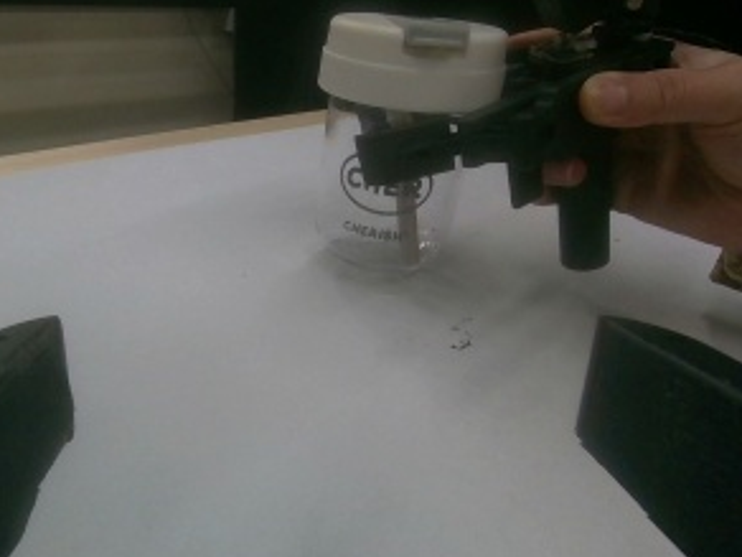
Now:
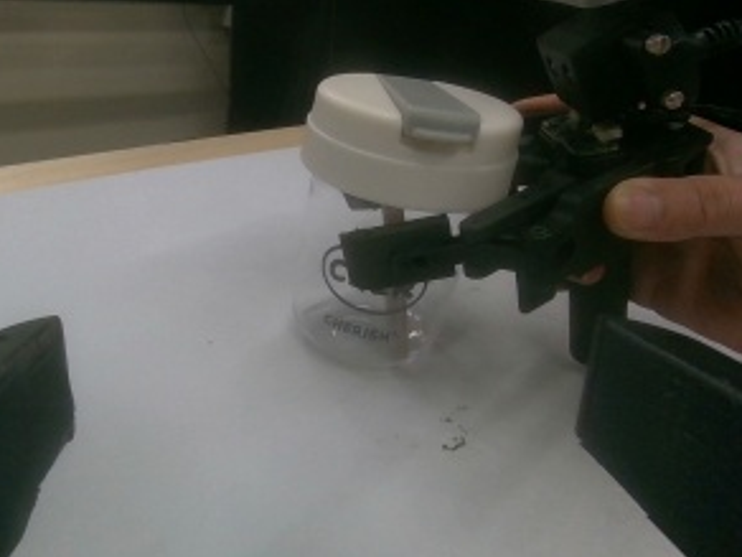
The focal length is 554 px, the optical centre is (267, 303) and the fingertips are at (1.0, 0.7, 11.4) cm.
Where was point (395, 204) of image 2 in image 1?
[400, 108]
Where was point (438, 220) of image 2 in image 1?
[438, 117]
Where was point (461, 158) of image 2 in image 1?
[455, 63]
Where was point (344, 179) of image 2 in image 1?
[356, 91]
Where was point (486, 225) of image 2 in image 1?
[479, 117]
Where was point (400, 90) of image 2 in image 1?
[401, 15]
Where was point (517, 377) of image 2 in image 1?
[516, 291]
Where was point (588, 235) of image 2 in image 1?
[567, 124]
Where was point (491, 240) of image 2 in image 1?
[484, 131]
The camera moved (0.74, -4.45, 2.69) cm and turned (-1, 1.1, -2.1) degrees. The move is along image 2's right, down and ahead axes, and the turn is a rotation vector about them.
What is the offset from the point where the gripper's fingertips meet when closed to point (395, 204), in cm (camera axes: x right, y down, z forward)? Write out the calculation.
Match in image 1: (400, 108)
Lens distortion: small
Without the rotation = (400, 108) rotated by (1, -1.1, 2.1) degrees = (397, 103)
Disparity in y = 103 - 204 = -101 px
Pixels from centre = 103 - 303 = -200 px
Depth = (focal length * move down - pixels from centre * move ahead) / disparity = (554 * (-4.45) - (-200) * 2.69) / (-101) = (-2465.3 - (-538)) / (-101) = -1927.3 / (-101) = 19.1 cm
Right of the camera = (x - centre x) * depth / focal length = (395 - 267) * 19.1 / 554 = 4.4 cm
Down from the camera = (y - centre y) * depth / focal length = (204 - 303) * 19.1 / 554 = -3.4 cm
From the fingertips = (right, down, depth) - fingertips = (4.4, -3.4, 19.1) - (1.0, 0.7, 11.4) = (3.4, -4.1, 7.7) cm
Between the fingers? no
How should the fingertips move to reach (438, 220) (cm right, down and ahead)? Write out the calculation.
Match in image 1: (438, 117)
Lens distortion: small
Without the rotation = (438, 117) rotated by (1, -1.1, 2.1) degrees = (434, 114)
Disparity in y = 114 - 220 = -106 px
Pixels from centre = 114 - 303 = -189 px
Depth = (focal length * move down - pixels from centre * move ahead) / disparity = (554 * (-4.45) - (-189) * 2.69) / (-106) = (-2465.3 - (-508.41)) / (-106) = -1956.89 / (-106) = 18.5 cm
Right of the camera = (x - centre x) * depth / focal length = (438 - 267) * 18.5 / 554 = 5.7 cm
Down from the camera = (y - centre y) * depth / focal length = (220 - 303) * 18.5 / 554 = -2.8 cm
From the fingertips = (right, down, depth) - fingertips = (5.7, -2.8, 18.5) - (1.0, 0.7, 11.4) = (4.7, -3.5, 7.1) cm
Between the fingers? no
